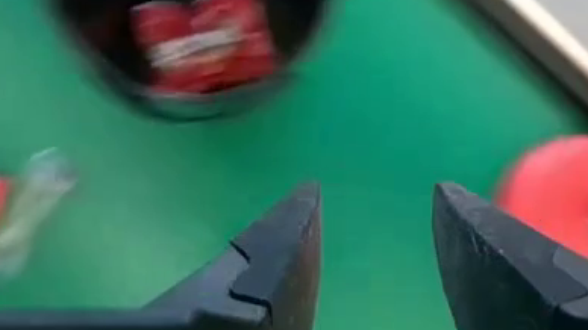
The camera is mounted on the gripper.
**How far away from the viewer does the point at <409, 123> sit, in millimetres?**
The point at <409, 123> lies at roughly 354 mm from the camera.

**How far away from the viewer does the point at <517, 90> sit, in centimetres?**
The distance between the lens and the point at <517, 90> is 36.1 cm.

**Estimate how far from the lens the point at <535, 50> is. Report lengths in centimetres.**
In camera coordinates, the point at <535, 50> has a depth of 35.7 cm.

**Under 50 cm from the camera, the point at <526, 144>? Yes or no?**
Yes.

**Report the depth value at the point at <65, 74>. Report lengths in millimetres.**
Seen from the camera, the point at <65, 74> lies at a depth of 350 mm.

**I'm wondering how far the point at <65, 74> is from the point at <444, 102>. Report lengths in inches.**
The point at <444, 102> and the point at <65, 74> sit about 10.6 in from each other.

